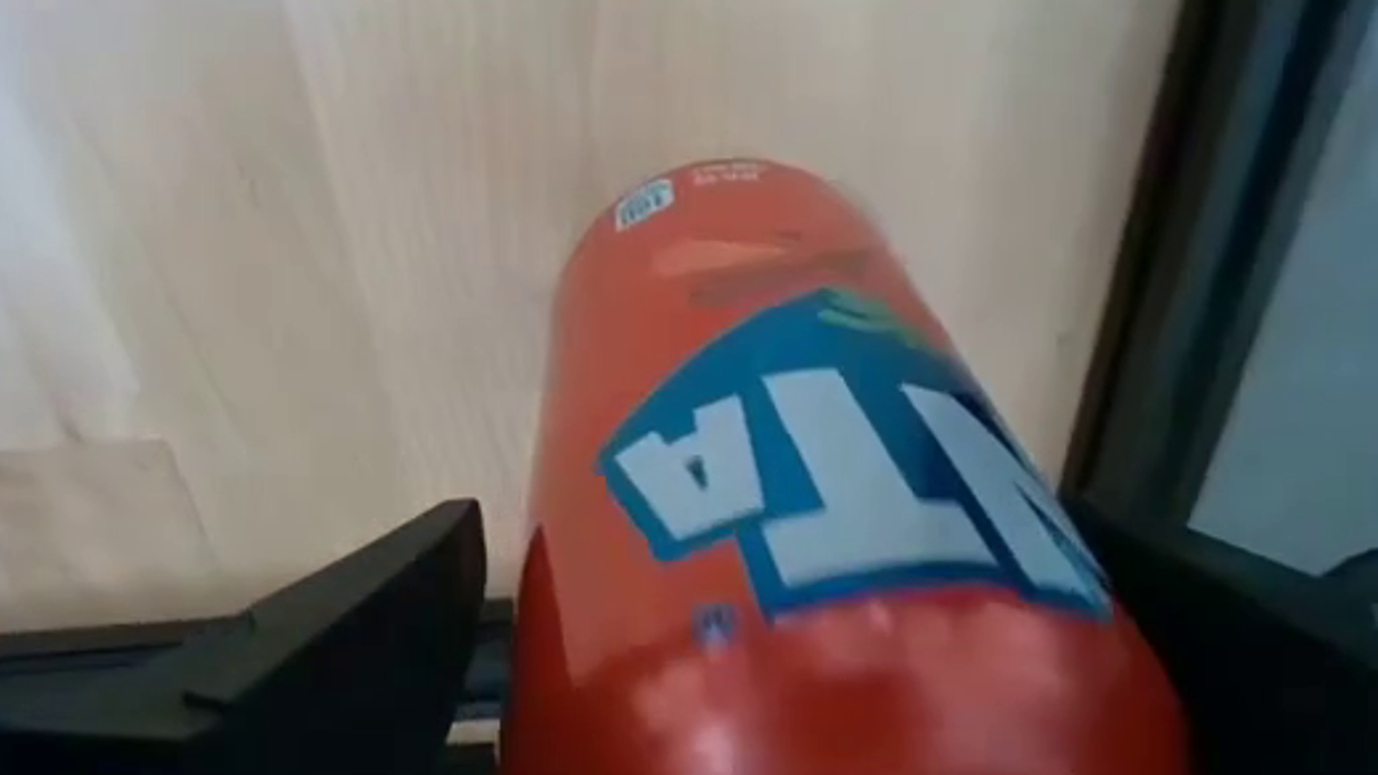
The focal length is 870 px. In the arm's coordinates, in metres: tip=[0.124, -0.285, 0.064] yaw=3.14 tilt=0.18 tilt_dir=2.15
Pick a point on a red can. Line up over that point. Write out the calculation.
Red can: pixel (839, 678)
Going straight down, the gripper lands at: (687, 293)
Offset right in the picture: about -0.001 m
Offset up in the picture: about 0.018 m, after correcting for the viewing angle (in raw pixels, the point is below the landing spot)
Picture right, in the arm's axes = (cos(yaw), sin(yaw)) = (cos(3.14), sin(3.14)) = (-1.000, 0.002)
Picture up, in the arm's axes = (-sin(yaw), cos(yaw)) = (-0.002, -1.000)
Move = offset right * picture right + offset up * picture up = -0.001 * (-1.000, 0.002) + 0.018 * (-0.002, -1.000) = (0.001, -0.018) m
New position = tip + move = (0.124, -0.285) + (0.001, -0.018) = (0.125, -0.303) m
Length of the move = sqrt(0.001^2 + (-0.018)^2) = 0.018 m
Lined up before the move (within 0.02 m)? 0.018 < 0.02, so yes
